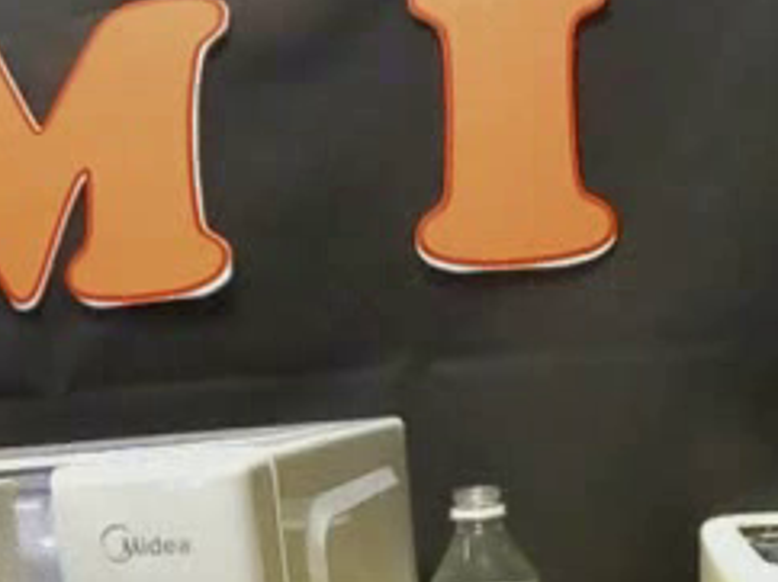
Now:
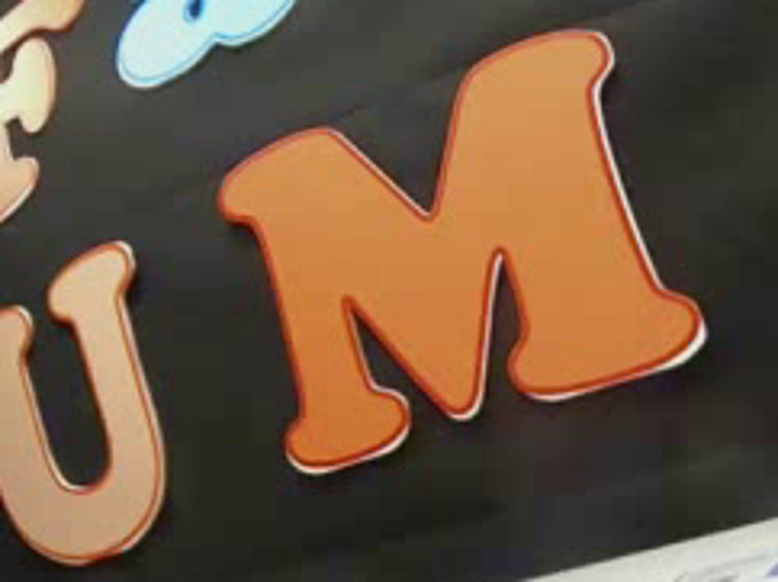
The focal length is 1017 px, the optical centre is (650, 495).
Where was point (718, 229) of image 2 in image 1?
[268, 186]
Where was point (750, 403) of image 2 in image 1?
[258, 341]
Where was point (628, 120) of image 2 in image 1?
[221, 79]
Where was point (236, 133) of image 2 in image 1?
out of view
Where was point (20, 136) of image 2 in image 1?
out of view
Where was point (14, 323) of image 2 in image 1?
out of view
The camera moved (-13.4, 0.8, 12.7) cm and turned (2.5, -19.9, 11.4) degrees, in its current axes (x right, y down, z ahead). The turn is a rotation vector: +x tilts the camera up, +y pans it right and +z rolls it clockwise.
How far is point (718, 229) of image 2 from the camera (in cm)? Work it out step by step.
In image 1: (268, 186)
Lens distortion: too large to triangulate
Estimated depth ~ 67.5 cm
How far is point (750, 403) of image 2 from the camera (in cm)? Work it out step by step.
In image 1: (258, 341)
Lens distortion: too large to triangulate
Estimated depth ~ 68.3 cm
